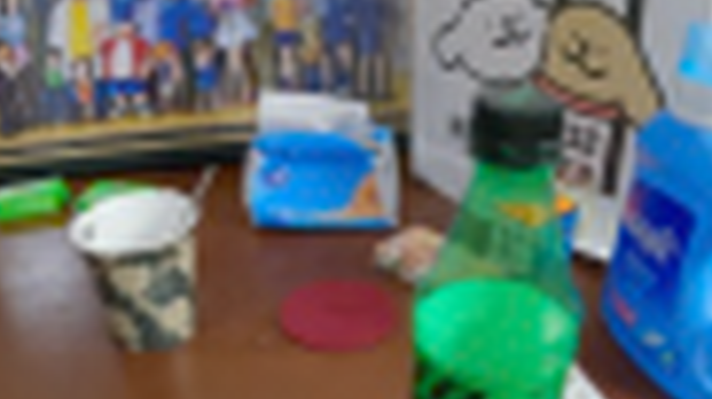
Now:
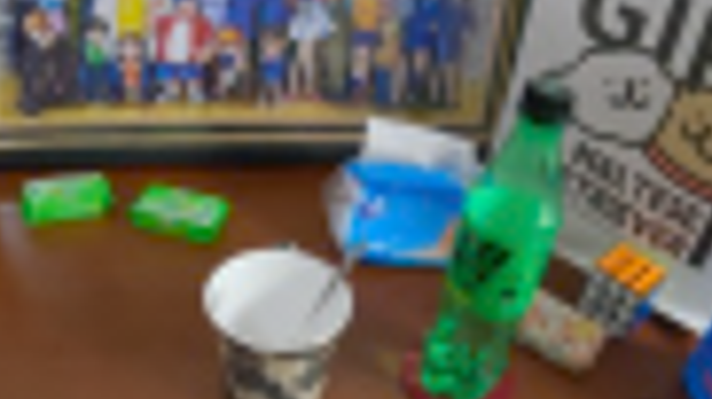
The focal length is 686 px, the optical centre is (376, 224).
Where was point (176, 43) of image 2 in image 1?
[119, 60]
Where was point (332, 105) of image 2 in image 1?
hidden
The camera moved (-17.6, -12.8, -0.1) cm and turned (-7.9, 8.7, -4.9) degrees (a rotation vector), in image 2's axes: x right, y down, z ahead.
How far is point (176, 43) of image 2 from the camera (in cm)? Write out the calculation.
In image 1: (119, 60)
Lens distortion: too large to triangulate
Estimated depth ~ 64.2 cm
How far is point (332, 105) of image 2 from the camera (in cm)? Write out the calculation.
In image 1: hidden, so can't triangulate
Estimated depth ~ 71.8 cm
